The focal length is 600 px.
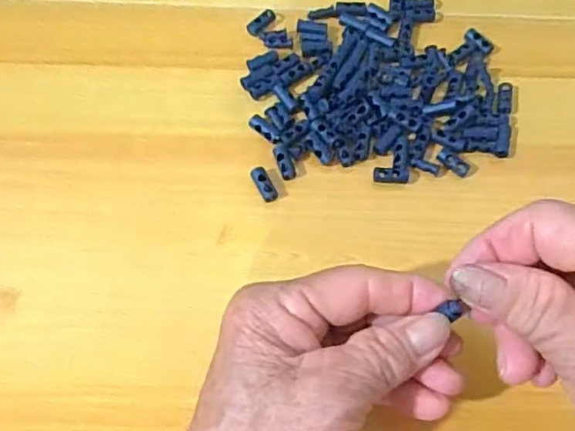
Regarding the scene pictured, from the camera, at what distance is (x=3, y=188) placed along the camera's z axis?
305 mm

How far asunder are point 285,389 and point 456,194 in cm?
15.8

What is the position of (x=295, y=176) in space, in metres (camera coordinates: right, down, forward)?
(0.004, -0.020, 0.313)

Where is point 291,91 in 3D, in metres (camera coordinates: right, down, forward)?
(0.002, -0.068, 0.328)

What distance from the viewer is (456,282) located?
20.9 centimetres

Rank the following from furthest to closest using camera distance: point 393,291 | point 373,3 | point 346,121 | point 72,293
point 373,3 > point 346,121 > point 72,293 > point 393,291

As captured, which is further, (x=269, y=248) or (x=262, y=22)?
(x=262, y=22)

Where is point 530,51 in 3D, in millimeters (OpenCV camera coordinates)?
(145, -98, 354)

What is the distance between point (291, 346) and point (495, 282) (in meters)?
0.075

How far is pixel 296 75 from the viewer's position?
1.091 ft

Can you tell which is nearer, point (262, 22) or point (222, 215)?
point (222, 215)

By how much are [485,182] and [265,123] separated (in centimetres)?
12.1

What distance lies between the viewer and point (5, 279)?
284mm

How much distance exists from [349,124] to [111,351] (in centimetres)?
16.4

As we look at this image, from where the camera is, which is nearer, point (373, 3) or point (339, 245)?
point (339, 245)

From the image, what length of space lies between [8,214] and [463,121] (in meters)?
0.240

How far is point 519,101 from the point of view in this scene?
1.109 ft

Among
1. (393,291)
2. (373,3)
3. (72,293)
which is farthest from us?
(373,3)

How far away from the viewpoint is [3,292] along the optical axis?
281mm

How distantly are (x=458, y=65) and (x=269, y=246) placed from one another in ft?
0.503

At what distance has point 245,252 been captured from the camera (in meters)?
0.294

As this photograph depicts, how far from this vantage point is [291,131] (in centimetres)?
31.7

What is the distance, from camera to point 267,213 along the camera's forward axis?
0.995 feet
